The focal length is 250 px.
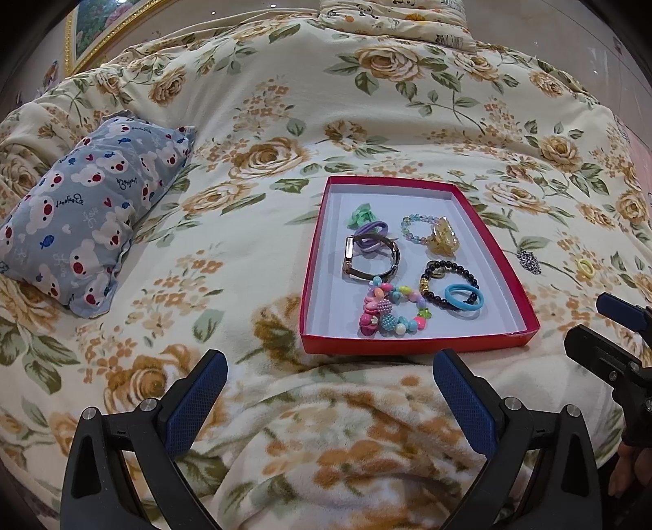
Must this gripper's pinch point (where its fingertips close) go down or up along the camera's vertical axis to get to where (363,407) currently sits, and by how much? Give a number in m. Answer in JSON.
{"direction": "down", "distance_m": 0.051}

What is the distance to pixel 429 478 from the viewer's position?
0.114 metres

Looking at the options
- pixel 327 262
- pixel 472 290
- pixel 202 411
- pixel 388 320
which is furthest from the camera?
pixel 327 262

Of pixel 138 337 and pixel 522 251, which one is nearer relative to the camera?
pixel 138 337

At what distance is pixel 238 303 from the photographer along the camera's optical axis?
10.32 inches

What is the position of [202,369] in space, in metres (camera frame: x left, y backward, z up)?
(0.050, -0.085, -0.035)

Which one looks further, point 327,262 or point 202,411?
point 327,262

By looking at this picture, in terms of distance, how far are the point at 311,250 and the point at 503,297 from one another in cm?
21.2

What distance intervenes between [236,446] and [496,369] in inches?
8.66

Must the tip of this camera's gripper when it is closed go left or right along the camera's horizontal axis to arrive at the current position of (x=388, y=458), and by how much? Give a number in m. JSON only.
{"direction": "right", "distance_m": 0.035}

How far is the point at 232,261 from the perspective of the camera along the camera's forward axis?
0.323 m

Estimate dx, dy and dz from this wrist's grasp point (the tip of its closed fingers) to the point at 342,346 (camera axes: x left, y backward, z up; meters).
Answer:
(-0.009, -0.053, -0.016)

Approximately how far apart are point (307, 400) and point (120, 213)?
47.9 cm

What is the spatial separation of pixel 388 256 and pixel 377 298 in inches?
3.17

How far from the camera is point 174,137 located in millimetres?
492

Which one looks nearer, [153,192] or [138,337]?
[138,337]

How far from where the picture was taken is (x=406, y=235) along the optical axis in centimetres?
30.3

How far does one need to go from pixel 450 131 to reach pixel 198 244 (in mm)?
630

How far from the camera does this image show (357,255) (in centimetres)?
28.3

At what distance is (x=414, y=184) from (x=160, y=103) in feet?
2.459

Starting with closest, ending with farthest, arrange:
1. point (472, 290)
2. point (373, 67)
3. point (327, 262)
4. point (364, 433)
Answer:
point (364, 433) < point (472, 290) < point (327, 262) < point (373, 67)

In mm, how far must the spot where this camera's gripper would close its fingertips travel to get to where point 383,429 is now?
73

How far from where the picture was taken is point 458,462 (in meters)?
0.114

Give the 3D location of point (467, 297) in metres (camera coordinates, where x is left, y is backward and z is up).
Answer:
(-0.141, -0.230, -0.018)

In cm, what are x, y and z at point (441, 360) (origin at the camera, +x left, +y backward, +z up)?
(-4.9, -9.9, -3.6)

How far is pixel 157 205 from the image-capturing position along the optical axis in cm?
48.5

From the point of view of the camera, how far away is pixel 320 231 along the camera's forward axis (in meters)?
0.297
